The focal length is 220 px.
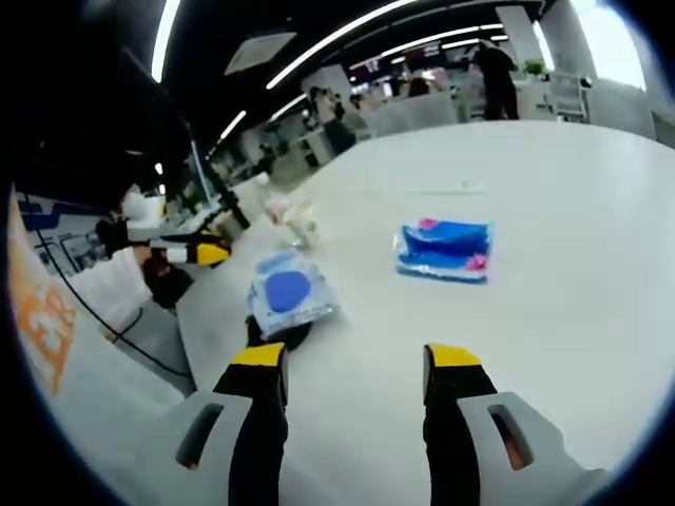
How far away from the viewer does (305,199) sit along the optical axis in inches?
29.03

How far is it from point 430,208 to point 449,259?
0.148m

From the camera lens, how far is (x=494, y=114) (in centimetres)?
196.3

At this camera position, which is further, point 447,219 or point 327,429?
point 447,219

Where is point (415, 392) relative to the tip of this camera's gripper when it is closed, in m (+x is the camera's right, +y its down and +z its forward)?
(0.050, 0.083, 0.043)

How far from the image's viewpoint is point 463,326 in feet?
0.661

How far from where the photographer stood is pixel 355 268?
0.350 meters

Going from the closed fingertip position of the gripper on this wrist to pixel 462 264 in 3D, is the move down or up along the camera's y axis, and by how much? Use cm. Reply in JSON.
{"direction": "up", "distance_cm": 3.2}

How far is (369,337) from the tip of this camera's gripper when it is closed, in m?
0.126

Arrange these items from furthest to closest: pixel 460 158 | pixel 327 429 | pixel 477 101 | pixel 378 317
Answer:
pixel 477 101, pixel 460 158, pixel 378 317, pixel 327 429

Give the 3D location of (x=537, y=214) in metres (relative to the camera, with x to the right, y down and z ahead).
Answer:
(0.292, -0.049, 0.255)

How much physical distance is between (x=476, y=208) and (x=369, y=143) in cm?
83.9

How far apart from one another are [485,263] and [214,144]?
17.902 ft

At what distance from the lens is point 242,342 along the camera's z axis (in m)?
0.318

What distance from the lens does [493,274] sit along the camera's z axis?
229mm

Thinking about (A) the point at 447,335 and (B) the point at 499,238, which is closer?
(A) the point at 447,335

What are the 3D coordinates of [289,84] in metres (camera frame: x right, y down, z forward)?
(-1.256, -3.360, 3.637)

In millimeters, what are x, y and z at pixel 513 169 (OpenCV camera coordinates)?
(355, -167, 369)

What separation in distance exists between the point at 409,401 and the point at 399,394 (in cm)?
1.3

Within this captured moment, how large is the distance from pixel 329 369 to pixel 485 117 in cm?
304.4

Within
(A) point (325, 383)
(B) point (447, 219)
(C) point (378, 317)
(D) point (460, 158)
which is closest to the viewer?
(A) point (325, 383)

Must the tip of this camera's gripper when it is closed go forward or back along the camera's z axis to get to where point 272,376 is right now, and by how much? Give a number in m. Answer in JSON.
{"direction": "back", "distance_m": 0.055}

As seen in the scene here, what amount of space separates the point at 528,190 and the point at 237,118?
5258mm

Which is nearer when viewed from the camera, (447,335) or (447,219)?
(447,335)

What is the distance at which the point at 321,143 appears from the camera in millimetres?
4007

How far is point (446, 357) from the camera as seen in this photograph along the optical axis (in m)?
0.084

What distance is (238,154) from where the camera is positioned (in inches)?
167.08
